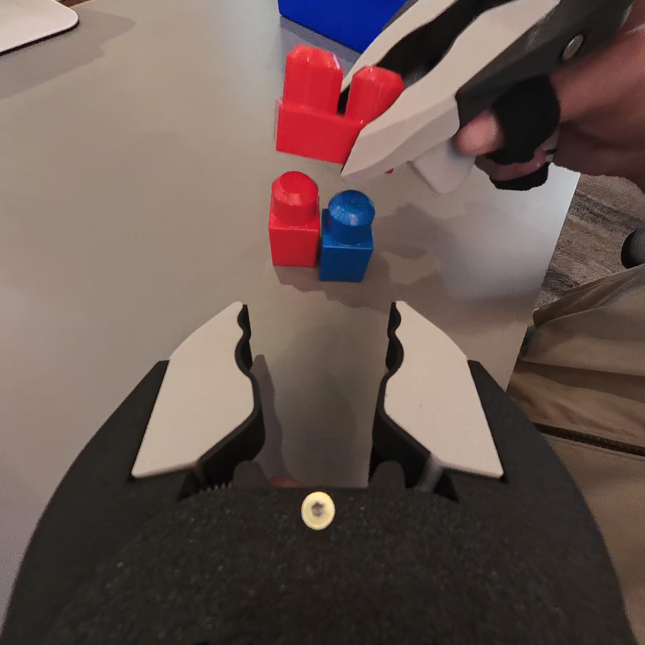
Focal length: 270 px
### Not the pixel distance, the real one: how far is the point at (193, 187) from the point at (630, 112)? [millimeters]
262 mm.

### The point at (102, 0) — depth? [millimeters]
325 mm.

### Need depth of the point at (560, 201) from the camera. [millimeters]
255 mm.

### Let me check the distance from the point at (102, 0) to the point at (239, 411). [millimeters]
539 mm.

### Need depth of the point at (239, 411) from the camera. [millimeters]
72 mm.

